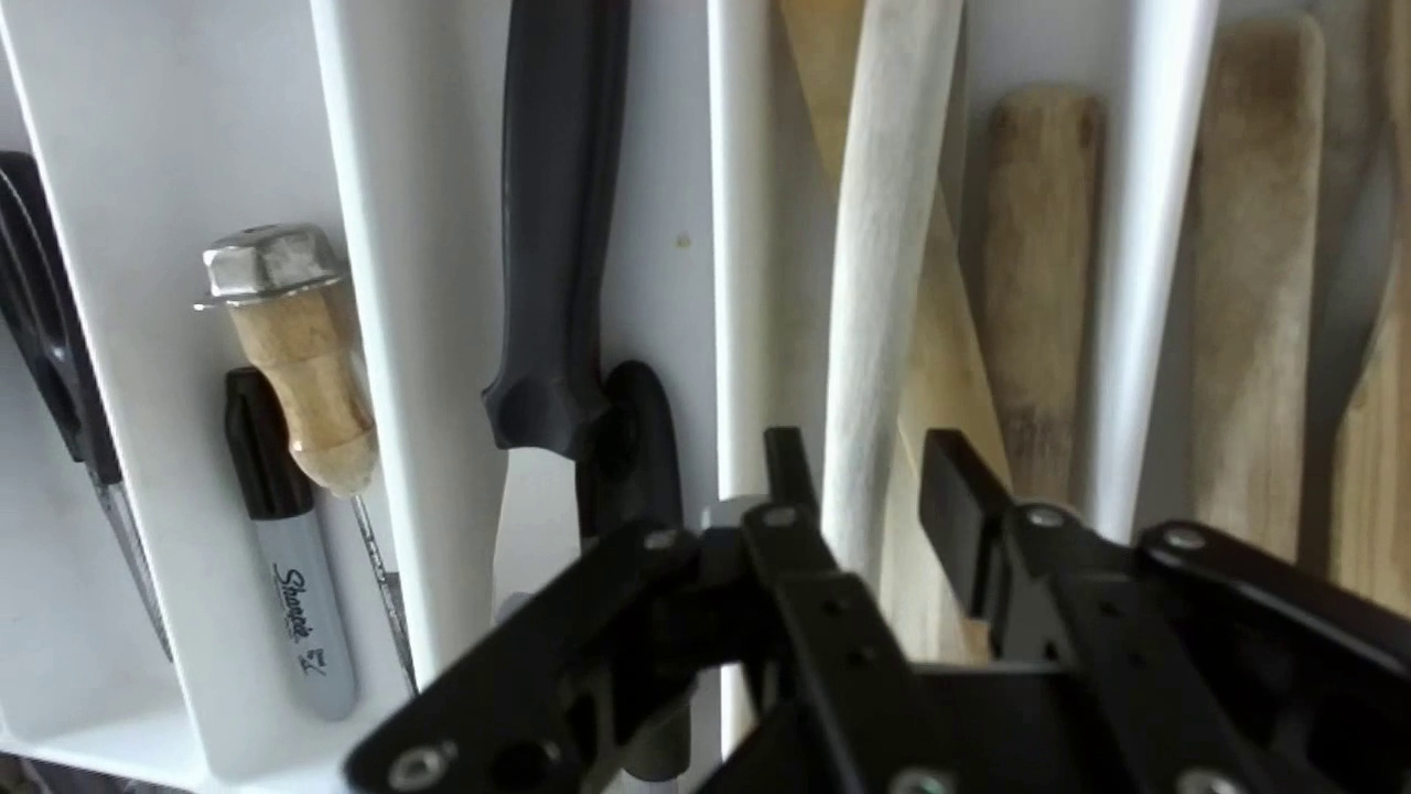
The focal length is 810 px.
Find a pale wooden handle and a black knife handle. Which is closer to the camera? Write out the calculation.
Pale wooden handle: pixel (287, 326), depth ≈ 23.6 cm
Black knife handle: pixel (566, 62), depth ≈ 20.2 cm
Depths: 20.2 < 23.6
Answer: black knife handle
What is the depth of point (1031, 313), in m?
0.20
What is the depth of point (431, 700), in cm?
8.9
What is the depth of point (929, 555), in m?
0.20
